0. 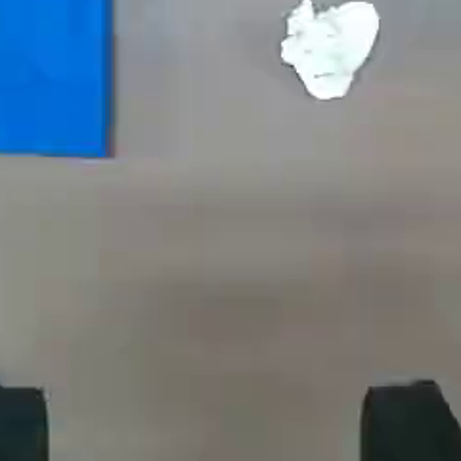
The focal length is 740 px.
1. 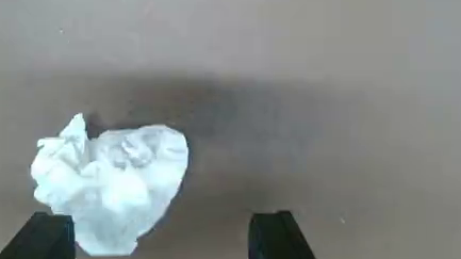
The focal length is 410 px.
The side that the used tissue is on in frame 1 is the left.
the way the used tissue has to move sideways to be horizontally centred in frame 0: left.
